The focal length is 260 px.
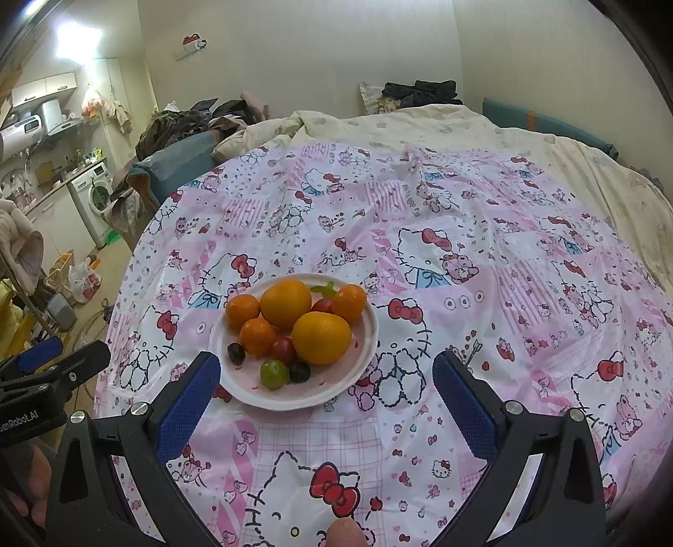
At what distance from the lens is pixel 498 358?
0.744ft

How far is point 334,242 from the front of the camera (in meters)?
0.421

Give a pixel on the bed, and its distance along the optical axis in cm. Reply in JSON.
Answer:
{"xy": [484, 295], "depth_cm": 28.3}

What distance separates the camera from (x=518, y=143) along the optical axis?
2.231ft

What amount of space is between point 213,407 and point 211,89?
1687 millimetres

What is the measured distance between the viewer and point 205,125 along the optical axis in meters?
0.756

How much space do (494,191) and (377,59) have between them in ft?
4.362

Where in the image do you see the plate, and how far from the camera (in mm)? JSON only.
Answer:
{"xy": [341, 372], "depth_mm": 254}

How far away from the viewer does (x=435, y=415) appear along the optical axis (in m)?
0.201

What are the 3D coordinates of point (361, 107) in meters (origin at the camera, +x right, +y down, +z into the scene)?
(0.218, -1.077, 1.352)

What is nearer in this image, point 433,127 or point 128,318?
point 128,318

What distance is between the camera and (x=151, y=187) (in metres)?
0.456

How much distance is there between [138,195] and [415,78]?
1.642 m

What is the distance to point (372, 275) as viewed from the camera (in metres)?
0.354

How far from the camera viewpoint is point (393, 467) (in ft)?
0.563

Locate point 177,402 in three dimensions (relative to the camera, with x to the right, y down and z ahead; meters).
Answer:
(-0.051, 0.042, 0.071)

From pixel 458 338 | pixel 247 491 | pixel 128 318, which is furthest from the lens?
pixel 128 318

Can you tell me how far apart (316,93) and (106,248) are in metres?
2.427

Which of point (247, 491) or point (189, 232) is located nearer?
point (247, 491)
